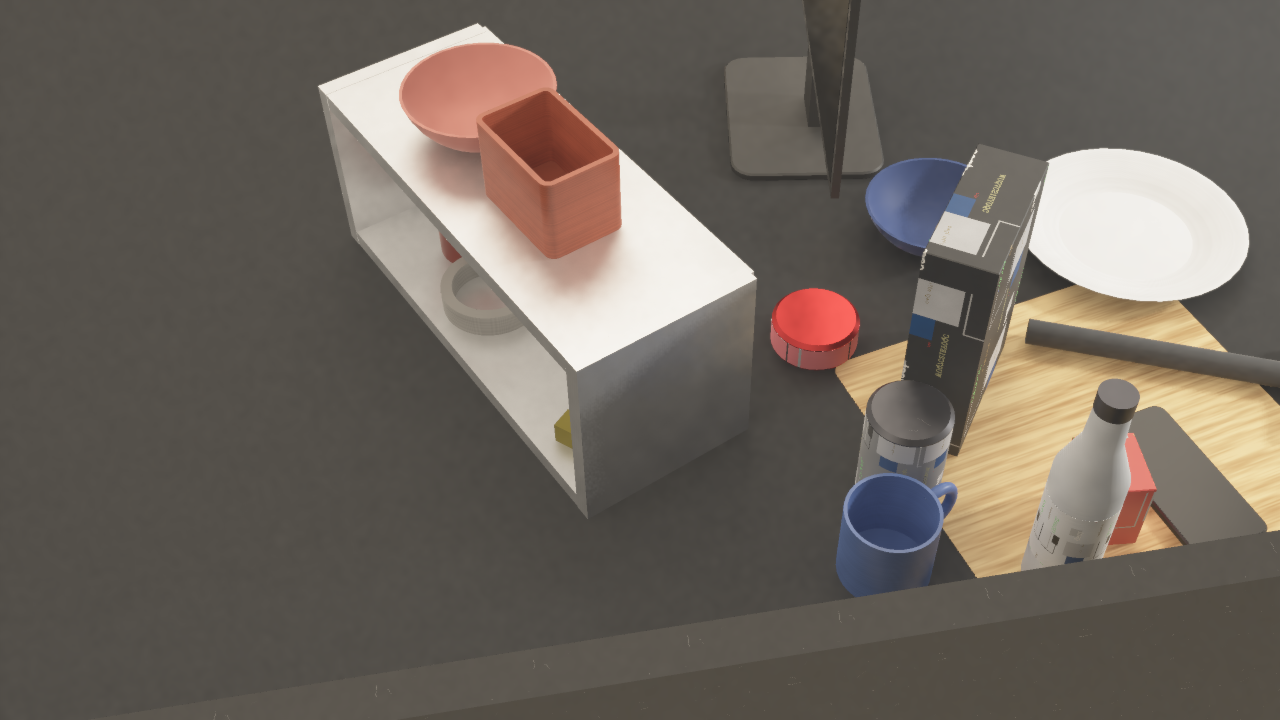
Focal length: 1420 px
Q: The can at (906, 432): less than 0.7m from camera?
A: no
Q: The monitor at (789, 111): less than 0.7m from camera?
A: no
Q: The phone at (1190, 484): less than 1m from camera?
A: no
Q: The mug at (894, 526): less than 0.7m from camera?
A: no
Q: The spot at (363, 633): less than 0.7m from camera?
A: no
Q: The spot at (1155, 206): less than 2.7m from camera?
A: yes
